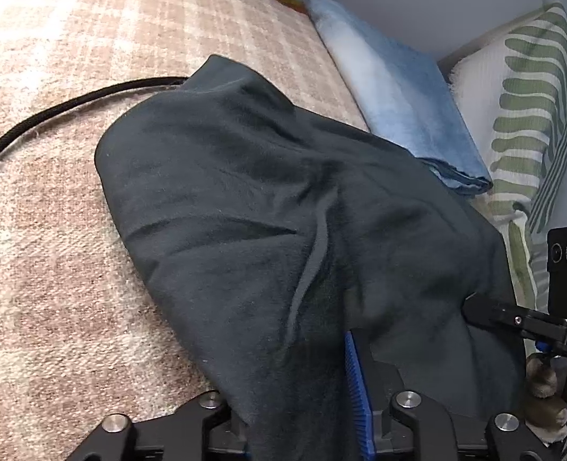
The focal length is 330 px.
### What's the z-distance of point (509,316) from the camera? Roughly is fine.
about 0.15m

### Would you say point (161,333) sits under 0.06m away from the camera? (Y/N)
N

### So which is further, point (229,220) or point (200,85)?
point (200,85)

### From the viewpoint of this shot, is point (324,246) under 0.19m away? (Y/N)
Y

